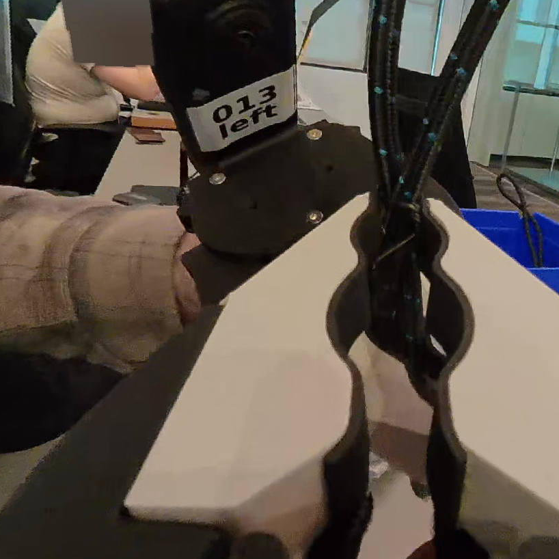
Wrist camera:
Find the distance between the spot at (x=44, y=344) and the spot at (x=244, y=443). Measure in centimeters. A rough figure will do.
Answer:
Around 30 cm.
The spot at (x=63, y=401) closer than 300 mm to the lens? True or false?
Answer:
False.
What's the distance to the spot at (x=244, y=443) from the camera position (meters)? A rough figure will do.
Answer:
Around 0.08 m.
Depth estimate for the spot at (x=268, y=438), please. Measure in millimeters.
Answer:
Around 75 mm.
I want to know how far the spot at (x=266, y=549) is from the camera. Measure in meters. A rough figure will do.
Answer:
Around 0.06 m.
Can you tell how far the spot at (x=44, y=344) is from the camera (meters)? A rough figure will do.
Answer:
Around 0.35 m.
